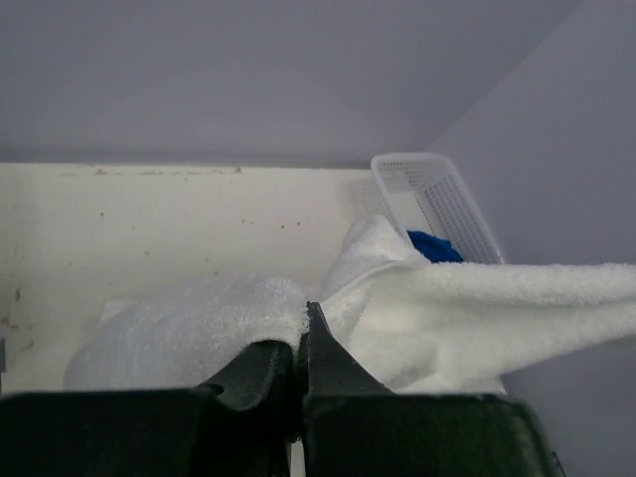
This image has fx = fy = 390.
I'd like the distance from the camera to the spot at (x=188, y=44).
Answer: In camera coordinates, the spot at (x=188, y=44) has a depth of 48.3 centimeters.
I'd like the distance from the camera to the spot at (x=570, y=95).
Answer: In camera coordinates, the spot at (x=570, y=95) has a depth of 71.1 centimeters.
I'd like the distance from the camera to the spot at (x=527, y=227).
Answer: In camera coordinates, the spot at (x=527, y=227) has a depth of 80.0 centimeters.
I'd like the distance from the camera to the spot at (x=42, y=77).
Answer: In camera coordinates, the spot at (x=42, y=77) has a depth of 45.7 centimeters.
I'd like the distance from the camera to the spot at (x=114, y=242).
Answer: In camera coordinates, the spot at (x=114, y=242) has a depth of 56.5 centimeters.
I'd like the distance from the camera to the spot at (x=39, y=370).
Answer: In camera coordinates, the spot at (x=39, y=370) has a depth of 45.9 centimeters.
